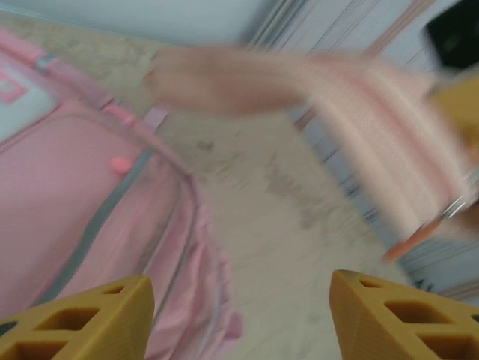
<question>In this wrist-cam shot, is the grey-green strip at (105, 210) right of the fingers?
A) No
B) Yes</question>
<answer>A) No</answer>
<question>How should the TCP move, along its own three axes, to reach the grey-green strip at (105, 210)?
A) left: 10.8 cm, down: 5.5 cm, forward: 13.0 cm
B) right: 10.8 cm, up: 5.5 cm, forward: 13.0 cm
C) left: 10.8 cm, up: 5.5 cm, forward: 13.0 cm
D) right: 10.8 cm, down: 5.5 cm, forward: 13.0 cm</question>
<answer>A) left: 10.8 cm, down: 5.5 cm, forward: 13.0 cm</answer>
